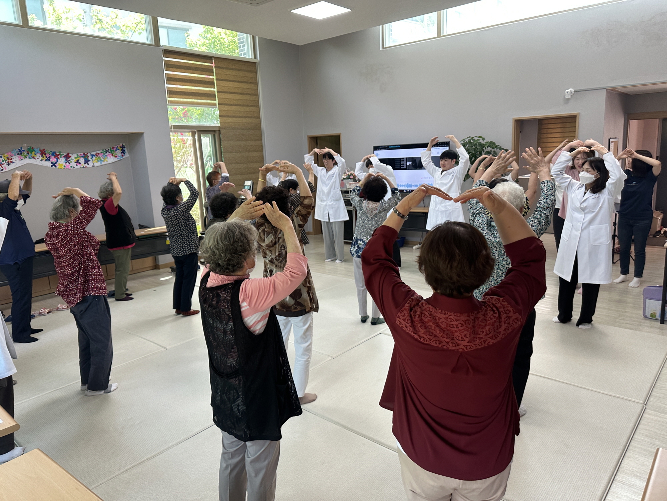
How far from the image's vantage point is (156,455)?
2.60 meters

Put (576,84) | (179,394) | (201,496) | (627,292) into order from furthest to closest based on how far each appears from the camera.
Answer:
(576,84), (627,292), (179,394), (201,496)

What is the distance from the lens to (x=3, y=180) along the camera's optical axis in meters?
5.14

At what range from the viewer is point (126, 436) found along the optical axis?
9.19 ft

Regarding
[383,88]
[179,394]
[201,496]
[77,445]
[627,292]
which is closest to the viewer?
[201,496]

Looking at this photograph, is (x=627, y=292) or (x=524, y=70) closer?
(x=627, y=292)

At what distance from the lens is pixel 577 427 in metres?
2.68

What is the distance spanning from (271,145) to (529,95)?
483 centimetres

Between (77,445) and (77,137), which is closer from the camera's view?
(77,445)

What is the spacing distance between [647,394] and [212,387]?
114 inches

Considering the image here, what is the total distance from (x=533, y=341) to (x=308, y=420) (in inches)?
86.7

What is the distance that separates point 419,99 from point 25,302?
6.54m

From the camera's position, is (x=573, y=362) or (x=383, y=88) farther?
(x=383, y=88)

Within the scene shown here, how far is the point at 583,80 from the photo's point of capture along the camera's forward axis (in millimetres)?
6312

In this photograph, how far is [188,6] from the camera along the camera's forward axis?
4.91m

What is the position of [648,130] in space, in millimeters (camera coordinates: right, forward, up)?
(5464, 7723, 2077)

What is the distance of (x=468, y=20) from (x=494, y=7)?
44 centimetres

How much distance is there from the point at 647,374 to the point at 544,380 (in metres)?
0.76

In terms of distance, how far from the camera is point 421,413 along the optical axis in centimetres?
134

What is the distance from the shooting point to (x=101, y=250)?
6316mm

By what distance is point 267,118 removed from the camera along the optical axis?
29.5 ft

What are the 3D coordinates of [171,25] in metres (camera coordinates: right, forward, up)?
(-2.70, 7.43, 3.74)

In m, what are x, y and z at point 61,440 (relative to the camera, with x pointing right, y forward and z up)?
(-1.71, 2.80, -1.19)
